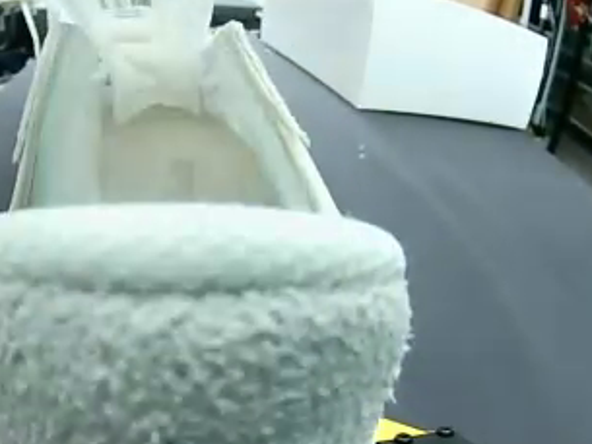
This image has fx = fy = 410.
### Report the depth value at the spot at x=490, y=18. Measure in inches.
16.3 in

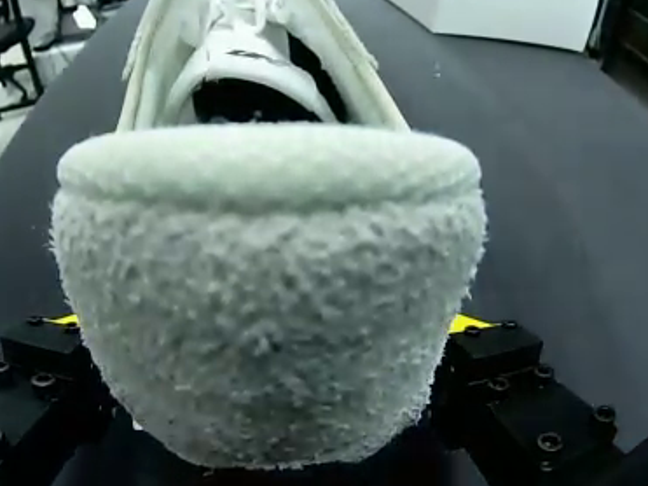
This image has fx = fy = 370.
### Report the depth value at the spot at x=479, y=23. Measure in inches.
14.4 in

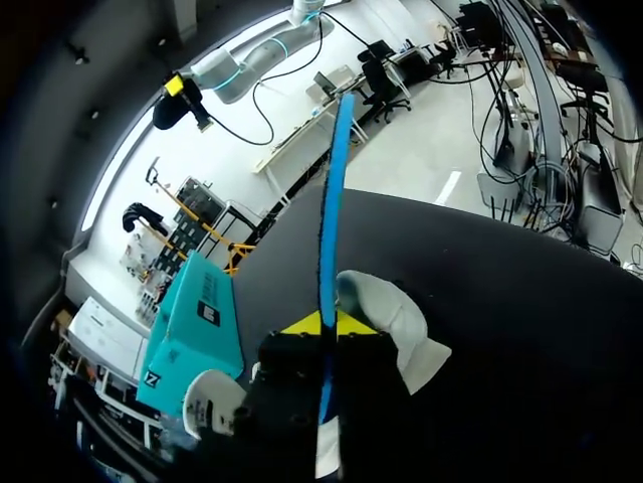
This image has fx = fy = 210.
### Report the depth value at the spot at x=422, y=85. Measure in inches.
115.9 in

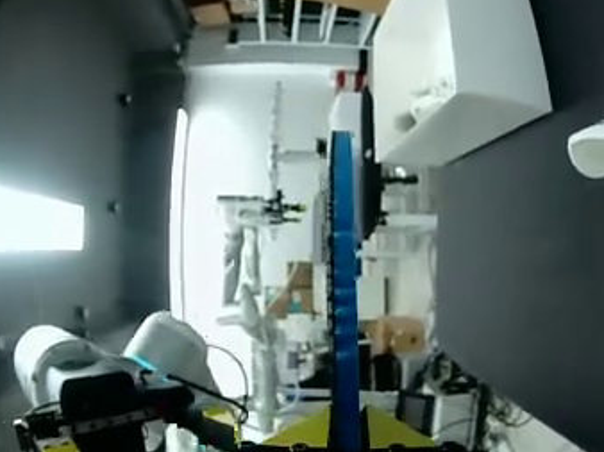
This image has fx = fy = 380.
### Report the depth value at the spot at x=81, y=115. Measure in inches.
139.4 in

